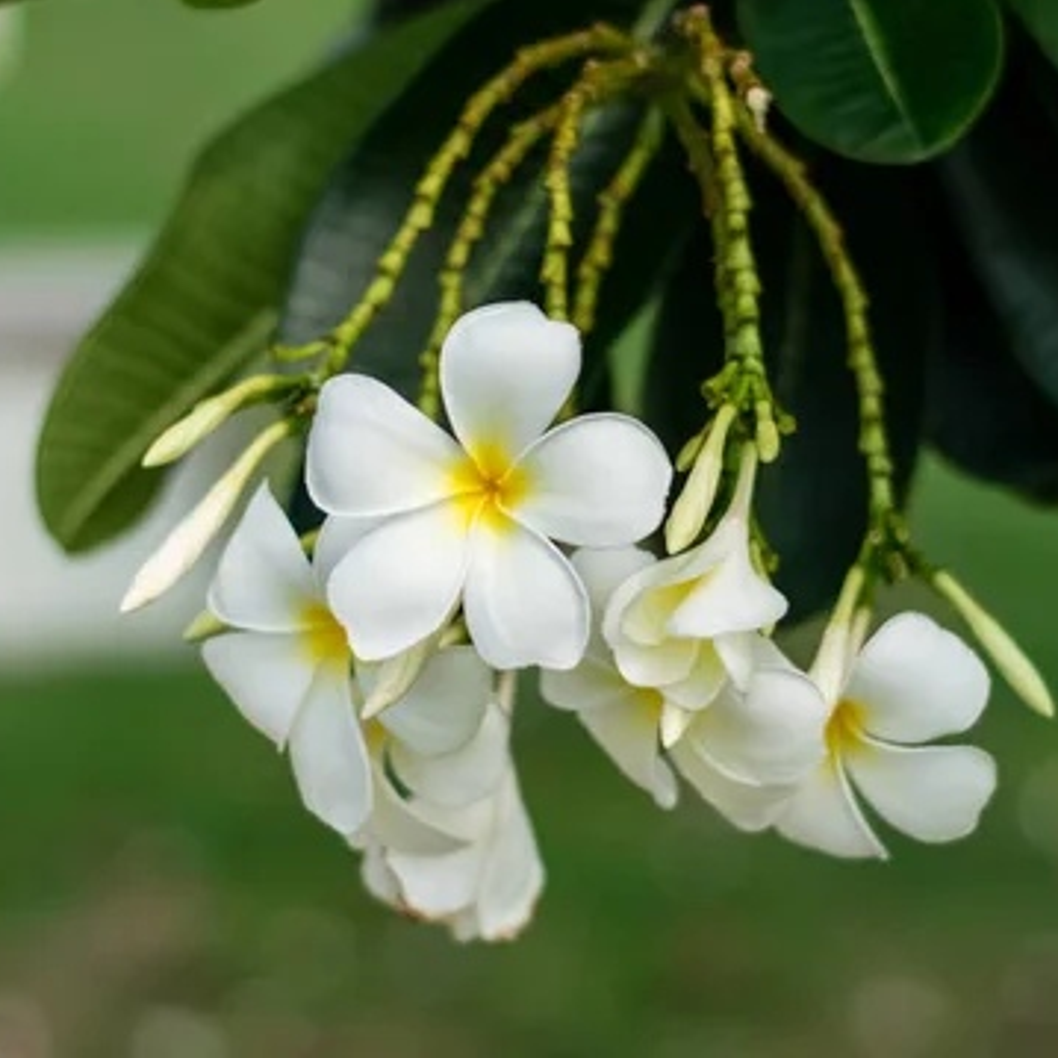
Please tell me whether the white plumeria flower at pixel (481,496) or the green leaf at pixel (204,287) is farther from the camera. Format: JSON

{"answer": "green leaf"}

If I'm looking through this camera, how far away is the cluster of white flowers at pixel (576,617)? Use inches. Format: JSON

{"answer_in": 27.1}

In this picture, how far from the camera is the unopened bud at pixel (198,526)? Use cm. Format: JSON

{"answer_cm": 74.8}

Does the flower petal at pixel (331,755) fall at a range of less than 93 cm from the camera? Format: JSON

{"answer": true}

